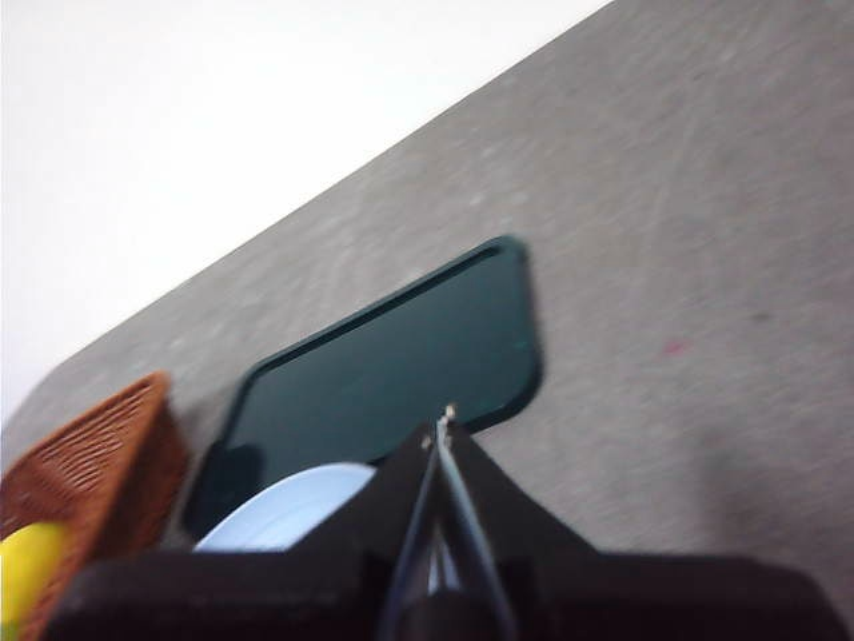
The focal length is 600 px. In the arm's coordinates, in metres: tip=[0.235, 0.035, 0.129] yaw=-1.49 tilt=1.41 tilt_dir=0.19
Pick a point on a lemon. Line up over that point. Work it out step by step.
Lemon: at (31, 550)
Going straight down, the gripper lands: below the image
Offset right in the image ~ -0.351 m
Offset up in the image ~ 0.160 m
Image right, in the arm's axes = (cos(yaw), sin(yaw)) = (cos(-1.49), sin(-1.49)) = (0.081, -0.997)
Image up, in the arm's axes = (-sin(yaw), cos(yaw)) = (0.997, 0.081)
Move = offset right * image right + offset up * image up = -0.351 * (0.081, -0.997) + 0.160 * (0.997, 0.081) = (0.131, 0.363) m
Target = tip + move = (0.235, 0.035) + (0.131, 0.363) = (0.366, 0.398) m
Distance to move = sqrt(0.131**2 + 0.363**2) = 0.386 m
Lined up before moving (within 0.02 m)? 0.386 >= 0.02, so no
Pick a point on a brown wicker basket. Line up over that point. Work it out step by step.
Brown wicker basket: at (126, 493)
Going straight down, the gripper lands: below the image
Offset right in the image ~ -0.281 m
Offset up in the image ~ 0.179 m
Image right, in the arm's axes = (cos(yaw), sin(yaw)) = (cos(-1.49), sin(-1.49)) = (0.081, -0.997)
Image up, in the arm's axes = (-sin(yaw), cos(yaw)) = (0.997, 0.081)
Move = offset right * image right + offset up * image up = -0.281 * (0.081, -0.997) + 0.179 * (0.997, 0.081) = (0.156, 0.295) m
Target = tip + move = (0.235, 0.035) + (0.156, 0.295) = (0.391, 0.330) m
Distance to move = sqrt(0.156**2 + 0.295**2) = 0.334 m
Lined up before moving (within 0.02 m)? 0.334 >= 0.02, so no
